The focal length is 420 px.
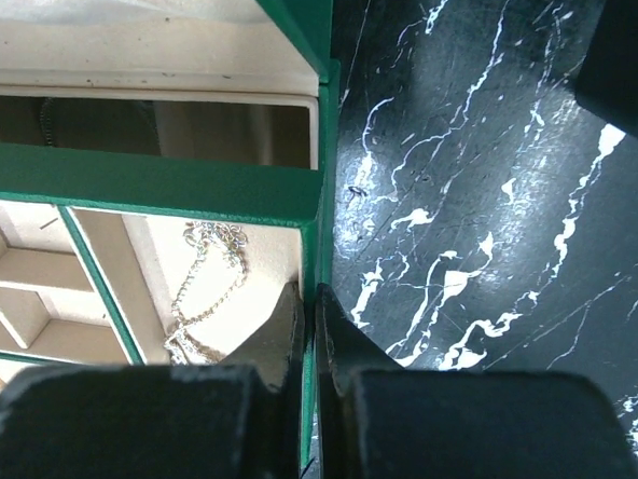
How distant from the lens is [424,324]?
263 mm

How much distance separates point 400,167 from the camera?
21.5 cm

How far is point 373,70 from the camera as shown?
0.193 m

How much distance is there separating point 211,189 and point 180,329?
0.080m

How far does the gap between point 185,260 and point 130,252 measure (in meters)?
0.020

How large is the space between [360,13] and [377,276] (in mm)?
139

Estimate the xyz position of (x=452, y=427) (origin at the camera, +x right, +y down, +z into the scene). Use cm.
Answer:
(1.0, 1.4, 3.1)

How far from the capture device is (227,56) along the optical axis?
14.2 cm

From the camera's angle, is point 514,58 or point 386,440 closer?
point 386,440

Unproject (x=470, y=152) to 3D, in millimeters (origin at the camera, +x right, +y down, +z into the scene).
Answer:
(74, -43, 207)

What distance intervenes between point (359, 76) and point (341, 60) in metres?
0.011

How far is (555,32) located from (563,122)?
0.040 meters

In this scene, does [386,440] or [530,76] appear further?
[530,76]

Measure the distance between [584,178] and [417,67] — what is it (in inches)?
3.93

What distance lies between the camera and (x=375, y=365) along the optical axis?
0.259 ft

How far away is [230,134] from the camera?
210mm

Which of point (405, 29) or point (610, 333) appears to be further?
point (610, 333)

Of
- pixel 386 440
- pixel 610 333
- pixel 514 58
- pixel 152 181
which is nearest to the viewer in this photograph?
pixel 386 440

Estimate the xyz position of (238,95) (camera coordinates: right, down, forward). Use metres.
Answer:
(-0.028, -0.051, 0.148)

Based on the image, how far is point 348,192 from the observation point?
0.734ft

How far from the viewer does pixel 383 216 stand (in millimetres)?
229

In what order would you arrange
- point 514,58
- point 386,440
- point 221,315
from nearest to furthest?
point 386,440
point 221,315
point 514,58

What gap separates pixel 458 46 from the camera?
0.604ft
